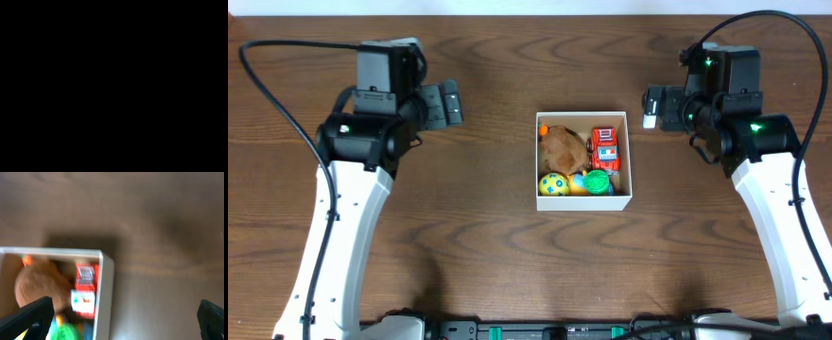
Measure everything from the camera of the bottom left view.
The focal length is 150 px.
What is the forward (approach-axis) distance from the jaw tips to the fuzzy rounded plush at 36,284, in meters? A rough figure will do.
roughly 0.13 m
Relative to where the hand is now, is the fuzzy rounded plush at 36,284 left or right?
left
